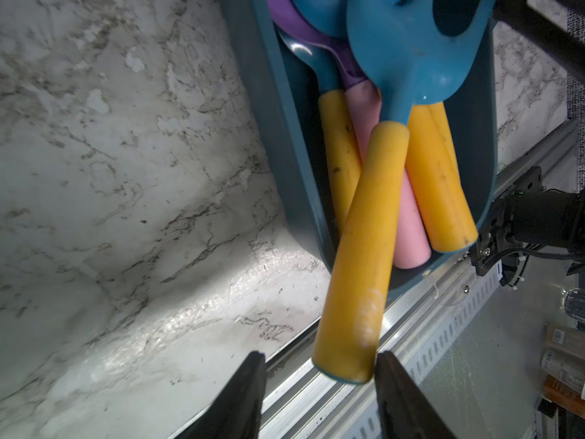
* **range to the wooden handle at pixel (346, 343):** 7.7 centimeters.
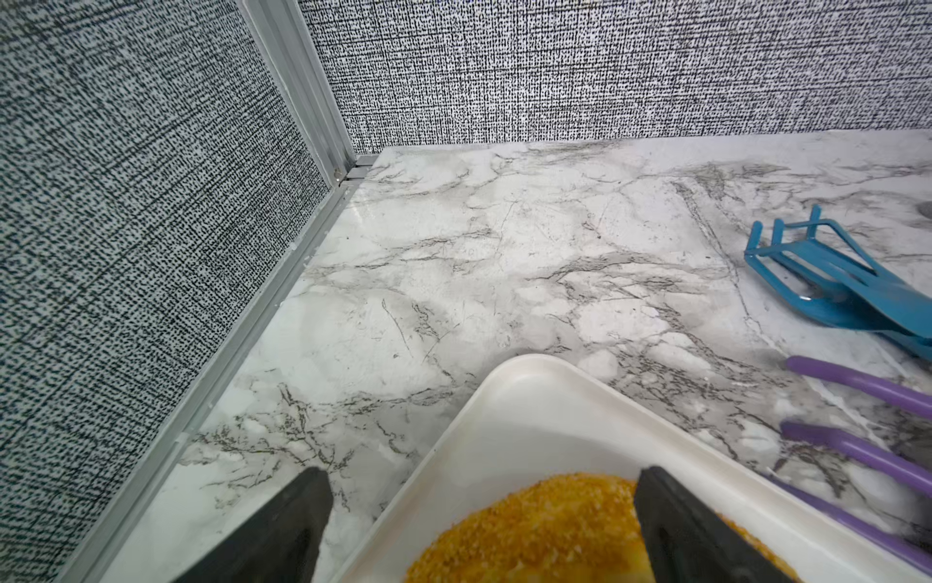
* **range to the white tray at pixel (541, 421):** 17.6 centimeters.
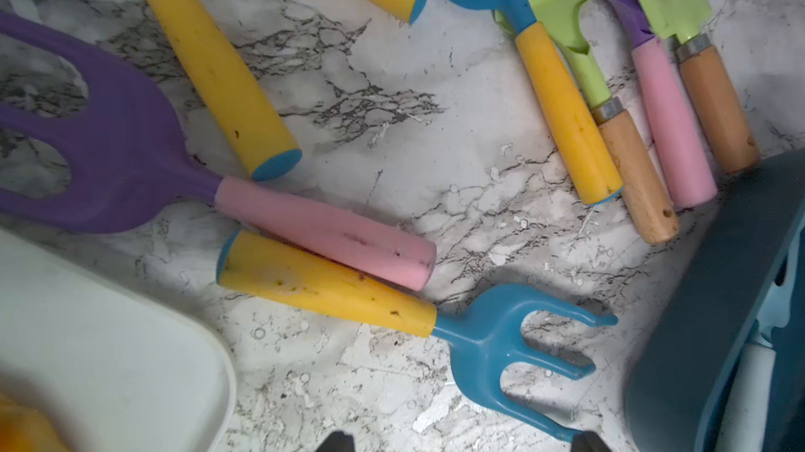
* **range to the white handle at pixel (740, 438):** 24.2 centimeters.
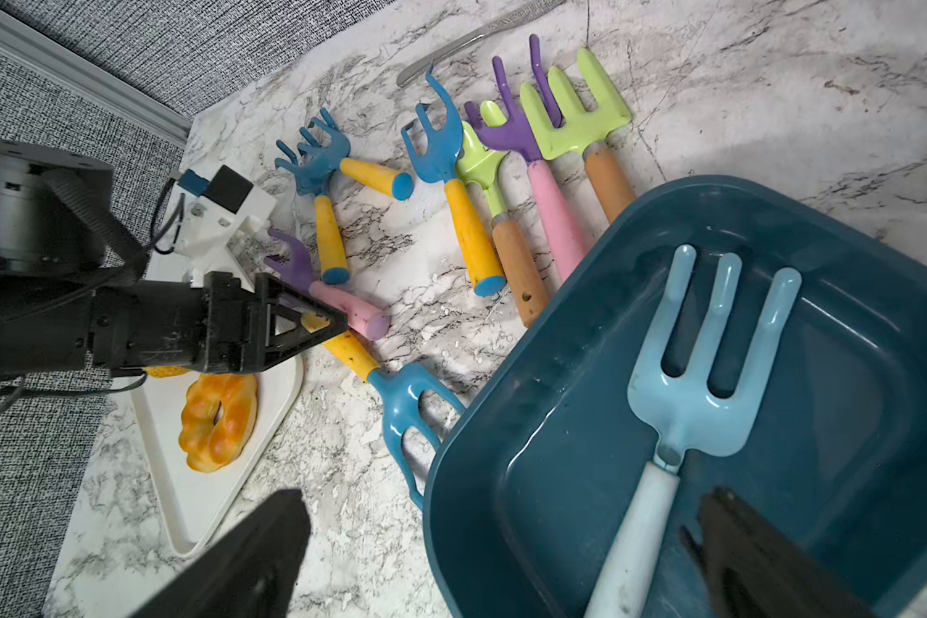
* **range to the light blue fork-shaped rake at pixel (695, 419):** 22.7 centimeters.
